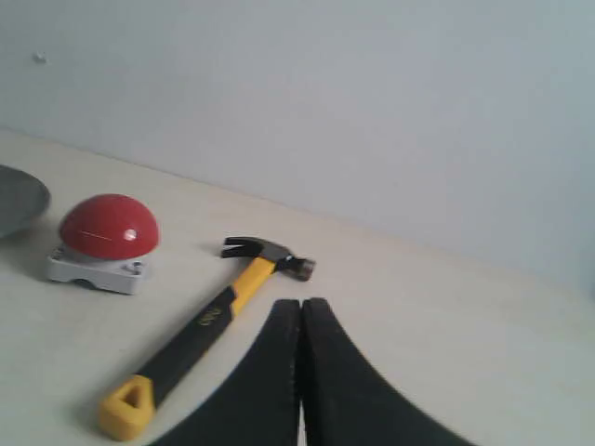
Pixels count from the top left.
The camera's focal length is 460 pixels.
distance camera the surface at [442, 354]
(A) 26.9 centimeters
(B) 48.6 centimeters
B
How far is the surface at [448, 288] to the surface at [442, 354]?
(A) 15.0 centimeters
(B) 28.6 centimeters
A
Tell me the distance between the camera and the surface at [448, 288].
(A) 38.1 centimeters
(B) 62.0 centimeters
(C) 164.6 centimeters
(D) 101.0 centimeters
B
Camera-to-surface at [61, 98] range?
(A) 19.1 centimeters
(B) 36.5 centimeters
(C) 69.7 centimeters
C
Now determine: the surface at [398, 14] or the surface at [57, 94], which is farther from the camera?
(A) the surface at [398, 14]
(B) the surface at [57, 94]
B
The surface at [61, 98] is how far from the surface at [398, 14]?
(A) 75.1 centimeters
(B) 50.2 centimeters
B
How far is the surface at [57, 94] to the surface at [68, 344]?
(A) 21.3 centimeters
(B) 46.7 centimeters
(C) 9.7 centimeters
B
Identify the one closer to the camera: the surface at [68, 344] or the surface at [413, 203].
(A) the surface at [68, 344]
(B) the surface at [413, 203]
A
